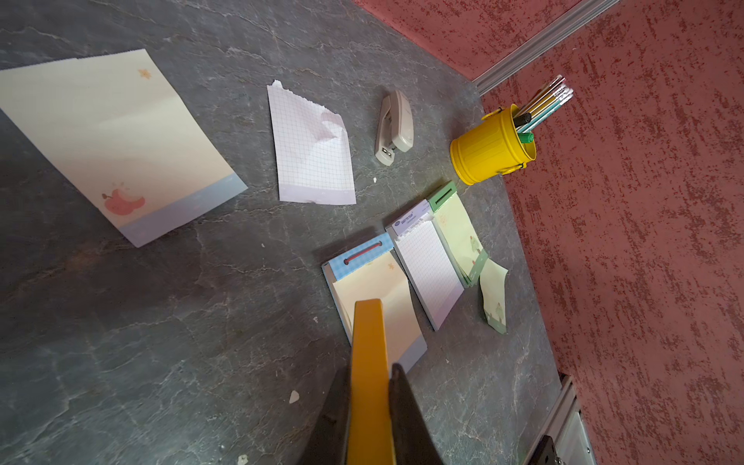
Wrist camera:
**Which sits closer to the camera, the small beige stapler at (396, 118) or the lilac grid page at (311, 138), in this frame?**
The lilac grid page.

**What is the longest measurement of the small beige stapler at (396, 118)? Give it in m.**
Approx. 0.097 m.

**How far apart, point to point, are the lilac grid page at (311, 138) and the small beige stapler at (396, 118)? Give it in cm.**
Approx. 12.5 cm.

